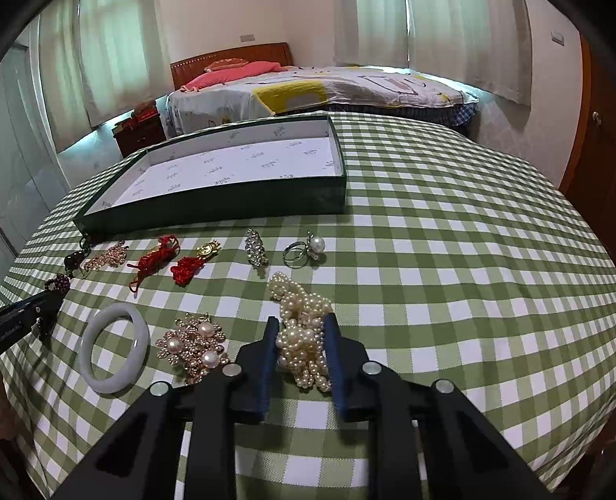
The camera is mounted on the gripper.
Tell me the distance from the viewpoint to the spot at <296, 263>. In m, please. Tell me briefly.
Seen from the camera, the spot at <296, 263> lies at a depth of 0.165 m.

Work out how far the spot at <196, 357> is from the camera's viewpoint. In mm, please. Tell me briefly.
The spot at <196, 357> appears at a camera distance of 107 mm.

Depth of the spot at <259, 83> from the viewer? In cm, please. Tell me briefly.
Measured from the camera, the spot at <259, 83> is 64.2 cm away.

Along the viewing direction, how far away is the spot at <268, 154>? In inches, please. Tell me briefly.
The distance between the lens and the spot at <268, 154> is 12.1 in.

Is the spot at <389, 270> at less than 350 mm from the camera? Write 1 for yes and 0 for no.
1

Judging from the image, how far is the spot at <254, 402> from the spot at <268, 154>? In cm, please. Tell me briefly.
The straight-line distance between the spot at <254, 402> and the spot at <268, 154> is 30.7 cm.

